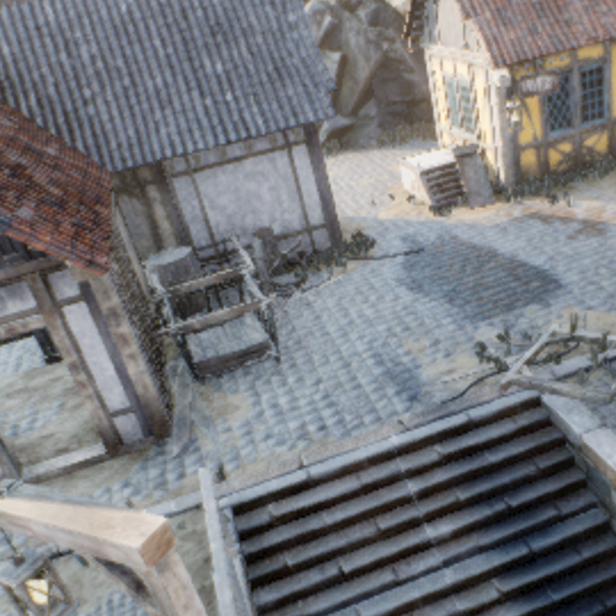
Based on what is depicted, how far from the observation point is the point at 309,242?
16.0 m

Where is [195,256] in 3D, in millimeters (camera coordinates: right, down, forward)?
(-2071, -935, 14595)

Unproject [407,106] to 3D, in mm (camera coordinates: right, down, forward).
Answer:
(3414, -6579, 24415)

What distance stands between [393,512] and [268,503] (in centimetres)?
160

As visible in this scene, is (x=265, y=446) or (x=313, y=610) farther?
(x=265, y=446)

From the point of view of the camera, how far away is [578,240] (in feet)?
45.2

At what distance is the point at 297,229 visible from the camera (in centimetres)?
1585

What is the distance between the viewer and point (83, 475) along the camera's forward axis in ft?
34.9

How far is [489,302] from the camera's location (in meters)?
12.4

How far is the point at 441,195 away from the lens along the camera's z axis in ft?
56.7

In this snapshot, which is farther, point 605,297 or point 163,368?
point 163,368

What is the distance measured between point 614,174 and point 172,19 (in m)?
10.1

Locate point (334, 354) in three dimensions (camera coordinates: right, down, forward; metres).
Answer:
(0.49, 0.80, 12.05)

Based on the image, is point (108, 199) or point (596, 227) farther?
point (596, 227)

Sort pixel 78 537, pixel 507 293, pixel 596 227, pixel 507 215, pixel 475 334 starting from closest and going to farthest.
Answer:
pixel 78 537 < pixel 475 334 < pixel 507 293 < pixel 596 227 < pixel 507 215

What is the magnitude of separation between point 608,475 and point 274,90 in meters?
9.56

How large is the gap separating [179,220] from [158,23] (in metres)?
3.63

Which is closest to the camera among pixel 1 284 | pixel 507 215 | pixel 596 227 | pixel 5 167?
pixel 1 284

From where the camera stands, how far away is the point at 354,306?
13499 millimetres

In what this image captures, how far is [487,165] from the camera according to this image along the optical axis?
17.5 metres

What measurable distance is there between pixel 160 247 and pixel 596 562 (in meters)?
10.4

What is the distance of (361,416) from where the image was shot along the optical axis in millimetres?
10228

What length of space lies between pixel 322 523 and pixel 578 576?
10.6ft
